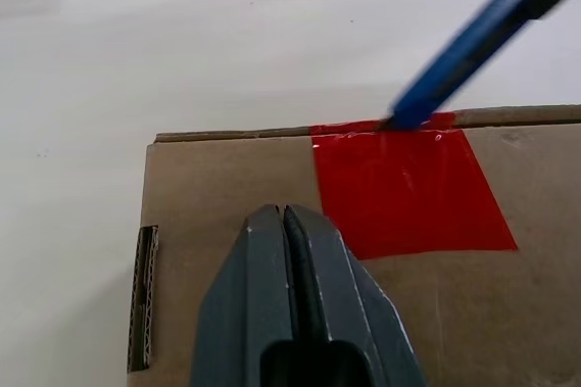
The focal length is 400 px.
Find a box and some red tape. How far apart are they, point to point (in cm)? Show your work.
Box: pixel (190, 232), depth ≈ 10.5 cm
Red tape: pixel (399, 192), depth ≈ 11.1 cm
Offset across the image ≈ 5.8 cm
Depth offset = 11.1 − 10.5 = 0.6 cm
Total distance = √(offset across the image² + depth offset²) = √(5.8² + 0.6²) = 5.8 cm
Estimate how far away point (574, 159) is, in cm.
11.3
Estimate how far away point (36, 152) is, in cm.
17.5
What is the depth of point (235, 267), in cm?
7.1
